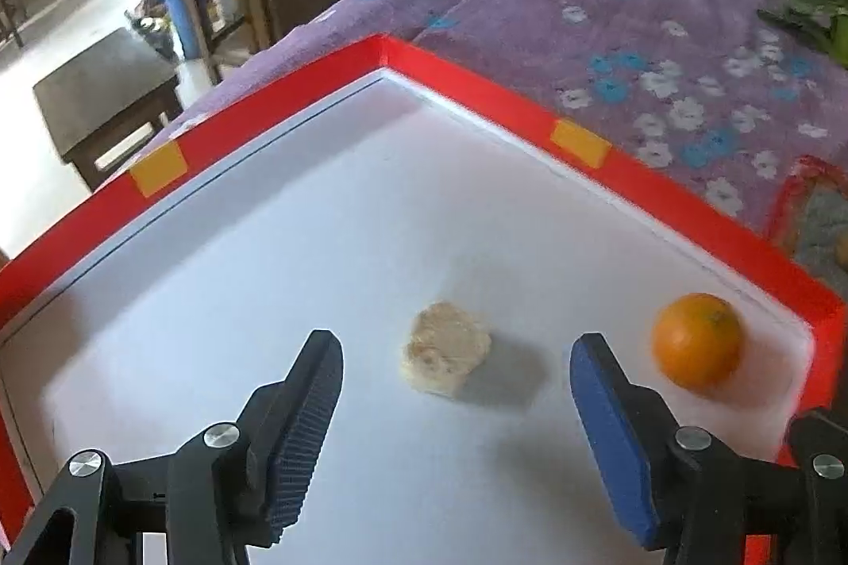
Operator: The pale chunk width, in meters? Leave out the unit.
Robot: 0.023
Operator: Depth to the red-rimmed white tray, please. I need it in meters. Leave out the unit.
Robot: 0.194
